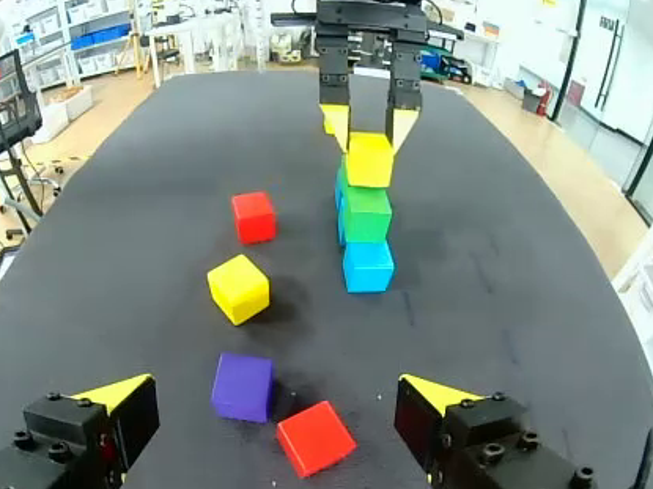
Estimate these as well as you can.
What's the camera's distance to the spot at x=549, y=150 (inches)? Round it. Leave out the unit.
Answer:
106
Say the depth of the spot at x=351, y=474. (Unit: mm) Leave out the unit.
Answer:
157
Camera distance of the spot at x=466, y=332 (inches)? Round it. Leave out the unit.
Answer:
9
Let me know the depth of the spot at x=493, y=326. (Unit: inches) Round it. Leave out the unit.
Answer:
10
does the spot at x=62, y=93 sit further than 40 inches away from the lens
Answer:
yep
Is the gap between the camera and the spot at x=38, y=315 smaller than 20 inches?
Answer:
yep
